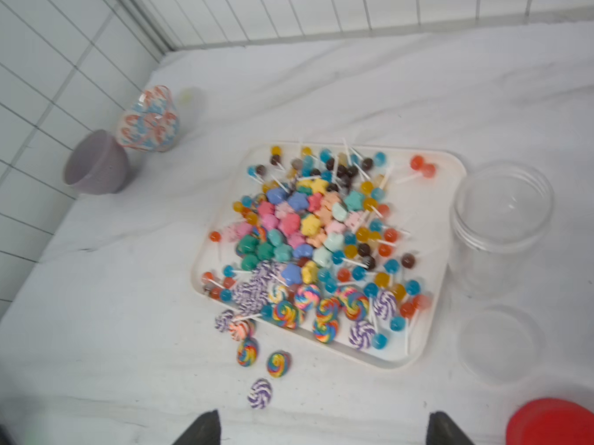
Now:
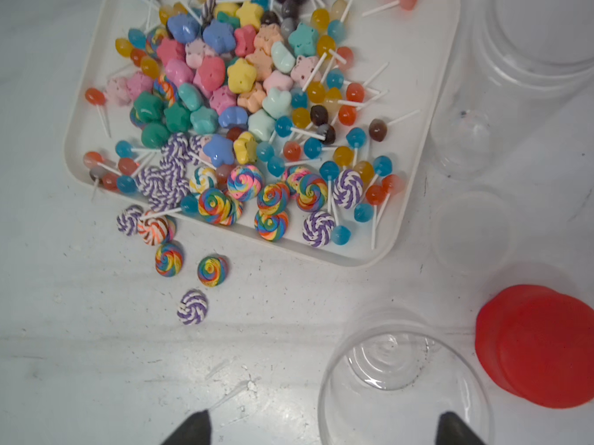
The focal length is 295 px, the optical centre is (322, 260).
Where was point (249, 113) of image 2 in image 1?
[314, 248]
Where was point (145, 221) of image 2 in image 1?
[234, 322]
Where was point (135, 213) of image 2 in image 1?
[228, 315]
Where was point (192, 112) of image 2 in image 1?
[276, 247]
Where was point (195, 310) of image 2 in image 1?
[261, 397]
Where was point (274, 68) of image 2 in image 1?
[333, 219]
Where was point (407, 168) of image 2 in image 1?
[432, 289]
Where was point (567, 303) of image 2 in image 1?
[584, 417]
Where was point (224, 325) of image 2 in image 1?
[283, 412]
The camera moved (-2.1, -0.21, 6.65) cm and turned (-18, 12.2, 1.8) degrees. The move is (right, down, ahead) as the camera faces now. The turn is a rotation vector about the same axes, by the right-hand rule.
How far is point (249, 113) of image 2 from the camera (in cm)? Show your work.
Match in image 1: (314, 248)
Lens distortion: small, but non-square pixels can throw off triangulation
Estimated depth ≈ 24.1 cm
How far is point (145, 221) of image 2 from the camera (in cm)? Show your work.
Match in image 1: (234, 322)
Lens distortion: small
Without the rotation = (234, 322) rotated by (18, -12.2, -1.8) degrees = (163, 233)
Shift in x = 163 - 145 = 18 px
Pixels from centre = 163 - 322 = -159 px
Depth = (focal length · move right - pixels from centre · move ahead) / shift = (295 · (-2.1) - (-159) · 6.65) / 18 = (-619.5 - (-1057.35)) / 18 = 437.85 / 18 = 24.3 cm
